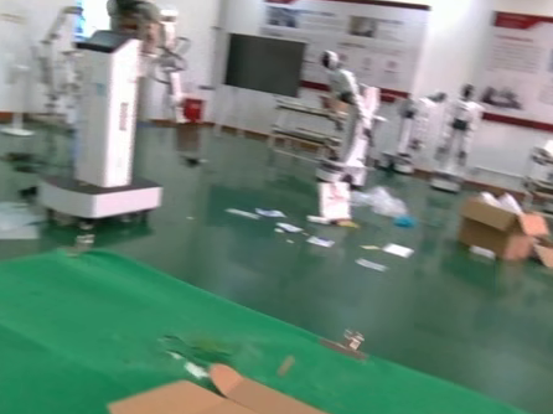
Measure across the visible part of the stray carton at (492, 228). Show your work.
True span ≈ 57.4 cm
Endpoints: (462, 220), (534, 240)
Span in pixels = √((534 - 462)² + (240 - 220)²) = 75 px
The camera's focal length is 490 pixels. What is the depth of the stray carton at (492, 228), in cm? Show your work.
Depth = focal length · true span / span in pixels = 490 · 57.4 / 75 = 375.0 cm
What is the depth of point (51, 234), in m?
2.823
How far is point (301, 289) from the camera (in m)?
2.778
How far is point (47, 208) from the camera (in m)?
3.161
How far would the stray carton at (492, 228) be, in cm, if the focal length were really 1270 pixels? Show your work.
Depth = focal length · true span / span in pixels = 1270 · 57.4 / 75 = 972.0 cm
